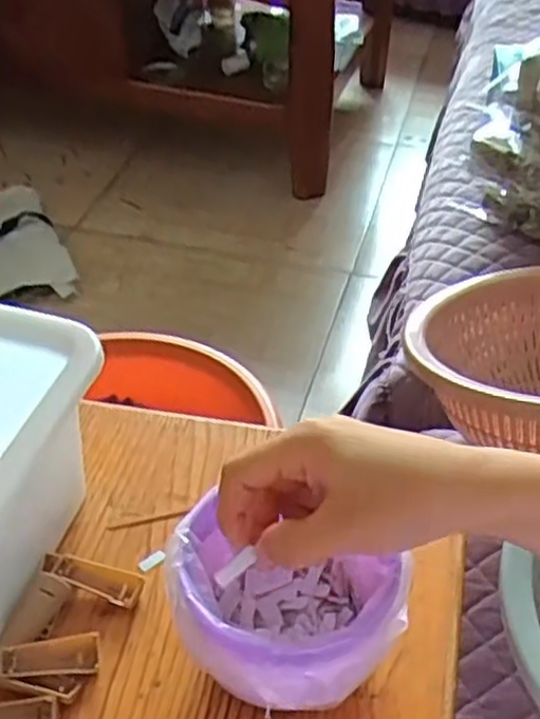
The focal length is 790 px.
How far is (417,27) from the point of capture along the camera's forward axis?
7.401ft

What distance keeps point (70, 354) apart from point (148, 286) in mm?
1107

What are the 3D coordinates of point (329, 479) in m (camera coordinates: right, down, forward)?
(0.024, 0.050, 0.319)

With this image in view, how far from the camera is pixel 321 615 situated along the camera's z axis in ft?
1.293

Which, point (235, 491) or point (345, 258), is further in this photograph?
point (345, 258)

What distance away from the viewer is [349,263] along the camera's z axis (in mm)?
1604

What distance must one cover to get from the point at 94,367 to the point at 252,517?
15.1cm

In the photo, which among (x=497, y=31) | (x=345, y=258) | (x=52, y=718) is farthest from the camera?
(x=345, y=258)

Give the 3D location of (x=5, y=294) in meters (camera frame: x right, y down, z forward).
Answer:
(-0.462, -0.105, 1.497)

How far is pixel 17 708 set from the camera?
1.279 ft

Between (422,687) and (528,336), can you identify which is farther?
(528,336)

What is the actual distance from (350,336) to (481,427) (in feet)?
3.023

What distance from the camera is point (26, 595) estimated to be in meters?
0.426

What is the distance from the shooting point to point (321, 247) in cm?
161.4

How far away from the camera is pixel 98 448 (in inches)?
21.21

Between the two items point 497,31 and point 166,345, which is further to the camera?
point 497,31

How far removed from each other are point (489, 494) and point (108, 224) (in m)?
1.500

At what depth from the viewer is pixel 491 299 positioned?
0.761 m

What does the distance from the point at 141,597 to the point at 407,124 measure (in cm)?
170.7

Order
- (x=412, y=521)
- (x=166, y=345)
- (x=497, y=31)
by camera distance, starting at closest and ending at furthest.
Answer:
(x=412, y=521) → (x=166, y=345) → (x=497, y=31)

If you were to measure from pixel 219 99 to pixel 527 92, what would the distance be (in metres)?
1.063

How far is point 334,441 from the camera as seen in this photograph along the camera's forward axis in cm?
32.4

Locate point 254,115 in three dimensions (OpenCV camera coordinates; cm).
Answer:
(-2.4, -47.7, 170.1)
